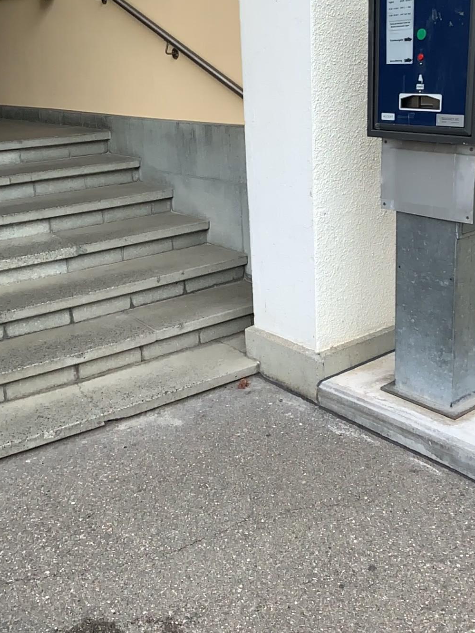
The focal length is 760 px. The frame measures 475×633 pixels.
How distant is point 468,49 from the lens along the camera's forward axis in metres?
2.27

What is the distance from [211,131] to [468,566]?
8.65 ft

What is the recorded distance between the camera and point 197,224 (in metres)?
4.21

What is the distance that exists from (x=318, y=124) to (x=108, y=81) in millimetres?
2253

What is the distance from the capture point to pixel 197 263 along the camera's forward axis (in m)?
3.97

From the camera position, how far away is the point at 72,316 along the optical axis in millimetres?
3497

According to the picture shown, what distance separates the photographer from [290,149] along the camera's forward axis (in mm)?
2909

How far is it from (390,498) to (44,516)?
3.67 ft

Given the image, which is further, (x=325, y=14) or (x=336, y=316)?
(x=336, y=316)

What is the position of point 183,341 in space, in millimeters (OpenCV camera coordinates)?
(-247, 115, 3492)

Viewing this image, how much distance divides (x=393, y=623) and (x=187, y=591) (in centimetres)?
57

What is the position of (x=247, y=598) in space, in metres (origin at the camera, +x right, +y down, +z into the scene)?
(0.03, 0.77, 2.12)

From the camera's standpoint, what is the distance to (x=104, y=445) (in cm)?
289

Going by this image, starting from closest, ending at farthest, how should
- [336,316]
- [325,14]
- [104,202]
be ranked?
1. [325,14]
2. [336,316]
3. [104,202]

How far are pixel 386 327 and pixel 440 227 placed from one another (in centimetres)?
73

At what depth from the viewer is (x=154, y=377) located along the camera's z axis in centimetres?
326

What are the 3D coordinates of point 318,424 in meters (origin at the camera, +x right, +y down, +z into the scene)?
(0.32, 0.42, 2.98)

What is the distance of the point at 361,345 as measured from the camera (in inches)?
124

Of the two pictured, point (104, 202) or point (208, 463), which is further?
point (104, 202)

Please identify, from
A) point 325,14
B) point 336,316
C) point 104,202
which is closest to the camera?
point 325,14

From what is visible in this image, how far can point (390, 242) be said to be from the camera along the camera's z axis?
310 centimetres

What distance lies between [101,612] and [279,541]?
0.56 m
